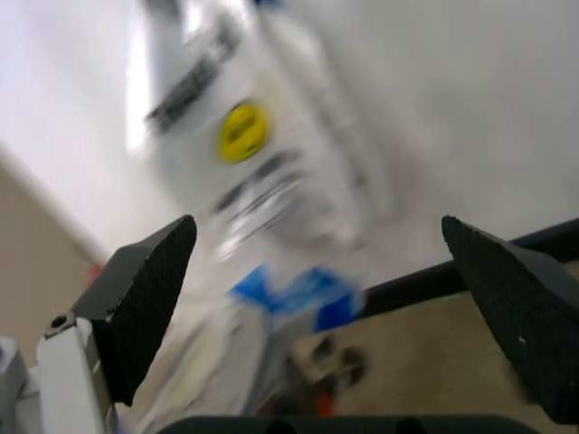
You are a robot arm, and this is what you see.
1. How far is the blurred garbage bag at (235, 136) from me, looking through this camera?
0.451 meters
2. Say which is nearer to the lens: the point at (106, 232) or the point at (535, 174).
The point at (535, 174)
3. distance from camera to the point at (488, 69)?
0.319 meters
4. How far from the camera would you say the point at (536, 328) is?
0.078 meters
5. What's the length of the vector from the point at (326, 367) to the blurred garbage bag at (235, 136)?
0.393 meters
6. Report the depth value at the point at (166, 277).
0.096 meters
